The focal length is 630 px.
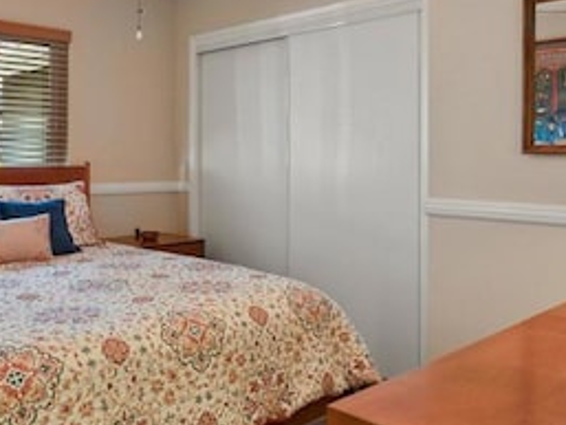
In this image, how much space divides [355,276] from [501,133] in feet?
4.00

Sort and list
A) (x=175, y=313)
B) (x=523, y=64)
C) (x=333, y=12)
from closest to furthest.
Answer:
(x=175, y=313), (x=523, y=64), (x=333, y=12)

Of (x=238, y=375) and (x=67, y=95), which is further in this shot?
(x=67, y=95)

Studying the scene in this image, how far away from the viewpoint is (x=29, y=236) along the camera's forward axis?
9.90ft

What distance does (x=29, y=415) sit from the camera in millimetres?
1674

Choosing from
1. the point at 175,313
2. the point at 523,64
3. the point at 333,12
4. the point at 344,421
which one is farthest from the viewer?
the point at 333,12

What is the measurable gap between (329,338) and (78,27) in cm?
274

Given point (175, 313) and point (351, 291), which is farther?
point (351, 291)

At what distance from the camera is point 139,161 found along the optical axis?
4.53 m

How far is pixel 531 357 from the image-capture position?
1.20m

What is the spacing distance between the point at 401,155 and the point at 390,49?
59cm

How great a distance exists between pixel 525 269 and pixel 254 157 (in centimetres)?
193

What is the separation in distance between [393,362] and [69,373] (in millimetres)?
2272

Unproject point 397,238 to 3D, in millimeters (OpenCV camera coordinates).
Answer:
(600, 134, 3600)

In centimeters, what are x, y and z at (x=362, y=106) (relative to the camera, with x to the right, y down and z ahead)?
(43, -61, 370)

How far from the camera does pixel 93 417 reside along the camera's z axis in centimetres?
184

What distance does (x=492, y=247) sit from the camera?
10.1 ft

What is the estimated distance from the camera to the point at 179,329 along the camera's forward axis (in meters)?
2.13

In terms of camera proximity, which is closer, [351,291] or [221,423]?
[221,423]

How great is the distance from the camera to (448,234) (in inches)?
126

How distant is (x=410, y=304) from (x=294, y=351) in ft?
4.09

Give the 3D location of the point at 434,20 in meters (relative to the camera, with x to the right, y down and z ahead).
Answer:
(0.72, -0.94, 3.17)

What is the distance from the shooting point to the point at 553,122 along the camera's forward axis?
2.84 meters
